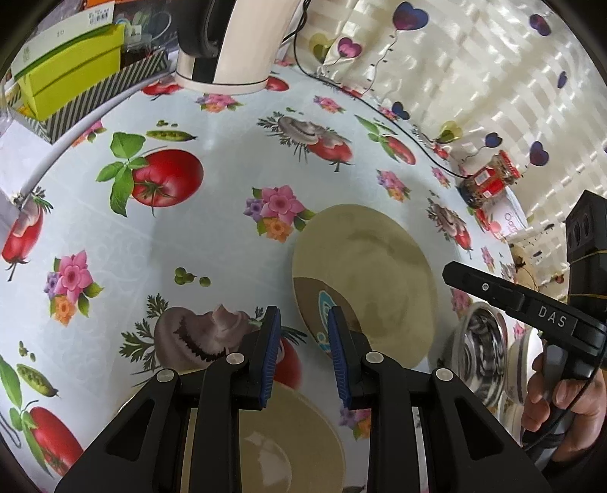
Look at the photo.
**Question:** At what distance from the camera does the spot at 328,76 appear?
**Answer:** I'd say 38.1 centimeters.

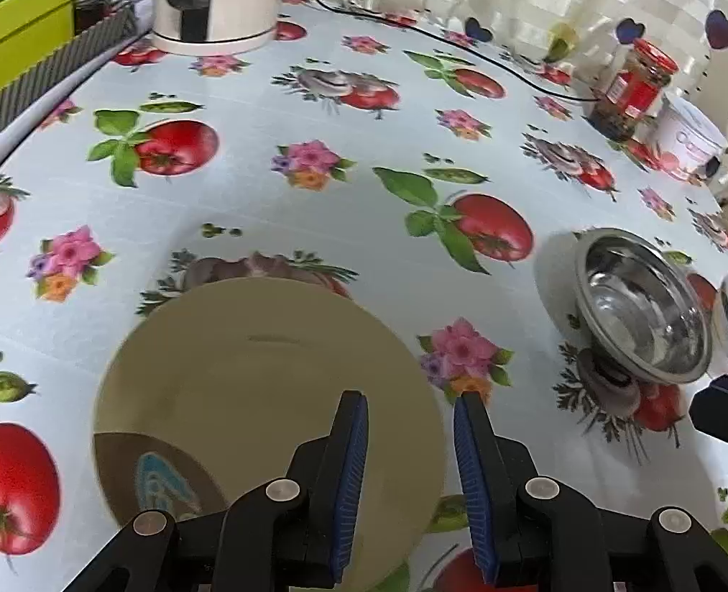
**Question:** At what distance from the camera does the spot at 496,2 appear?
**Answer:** I'd say 48.1 centimeters.

